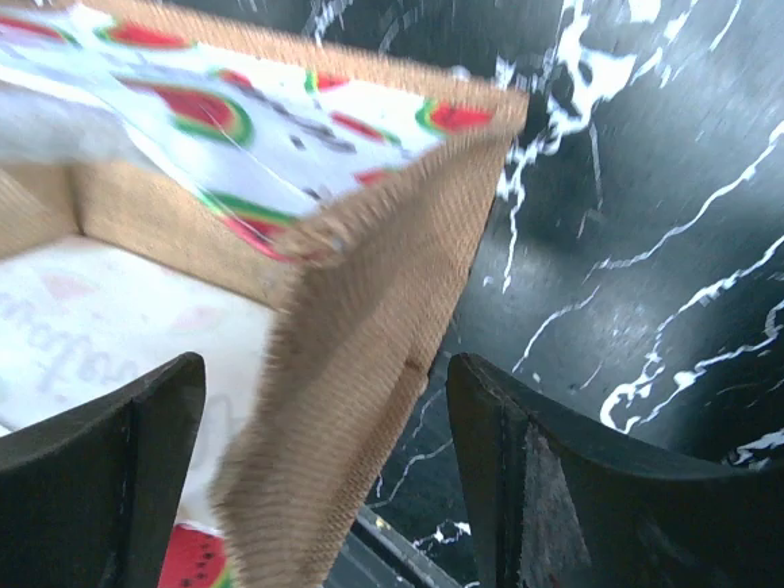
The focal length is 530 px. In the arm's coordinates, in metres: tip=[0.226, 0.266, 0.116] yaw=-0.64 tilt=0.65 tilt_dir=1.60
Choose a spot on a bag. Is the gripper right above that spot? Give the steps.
Bag: at (295, 483)
Spot straight below the gripper: (326, 362)
Error right in the image ≈ 0.001 m
Error up in the image ≈ -0.025 m
Image right, in the arm's axes = (cos(yaw), sin(yaw)) = (cos(-0.64), sin(-0.64)) = (0.802, -0.597)
Image up, in the arm's axes = (-sin(yaw), cos(yaw)) = (0.597, 0.802)
Move = error right * image right + error up * image up = 0.001 * (0.802, -0.597) + (-0.025) * (0.597, 0.802) = (-0.014, -0.021) m
Goal = tip + move = (0.226, 0.266) + (-0.014, -0.021) = (0.212, 0.245) m
Distance to move = sqrt((-0.014)^2 + (-0.021)^2) = 0.025 m
Lined up (within 0.02 m)? 0.025 >= 0.02, so no
